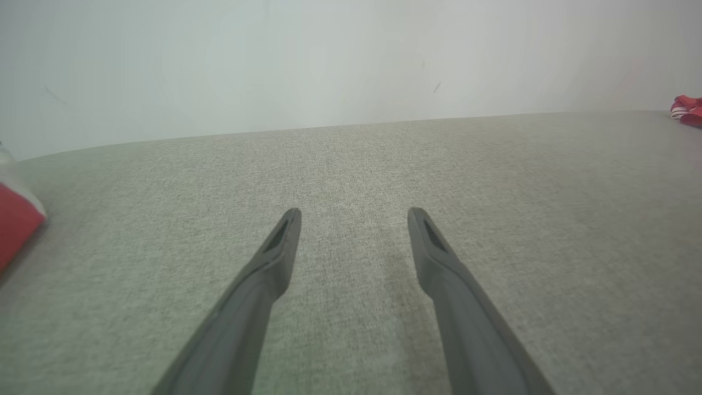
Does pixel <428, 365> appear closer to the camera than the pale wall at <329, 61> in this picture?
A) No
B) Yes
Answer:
B
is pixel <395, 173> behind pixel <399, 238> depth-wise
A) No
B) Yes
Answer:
B
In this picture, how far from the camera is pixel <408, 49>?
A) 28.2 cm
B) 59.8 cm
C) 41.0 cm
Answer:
C
